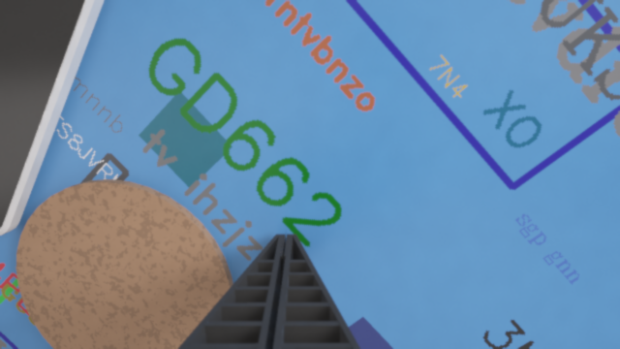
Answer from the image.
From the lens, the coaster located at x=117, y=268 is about 17.5cm away.
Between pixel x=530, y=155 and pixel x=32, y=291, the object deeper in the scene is pixel x=32, y=291.
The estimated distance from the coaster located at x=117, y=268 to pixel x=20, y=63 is 8.6cm.
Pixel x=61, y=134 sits 16.7cm from the camera.
